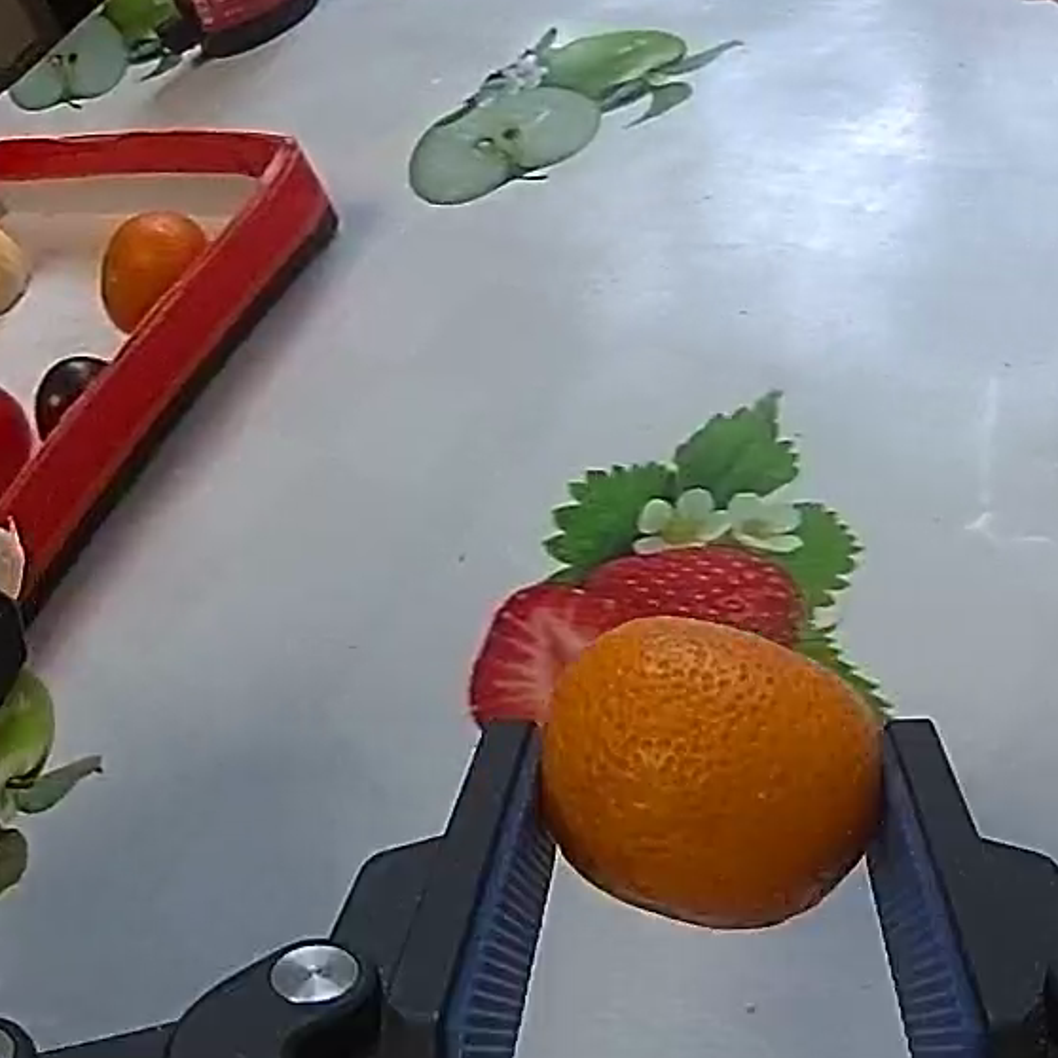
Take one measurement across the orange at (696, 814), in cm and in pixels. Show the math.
True span ≈ 2.9 cm
Endpoints: (666, 915), (752, 634)
Apparent span = √((752 − 666)² + (915 − 634)²) = 294 px
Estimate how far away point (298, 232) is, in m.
0.30
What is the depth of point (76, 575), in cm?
24.7
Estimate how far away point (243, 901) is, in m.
0.18
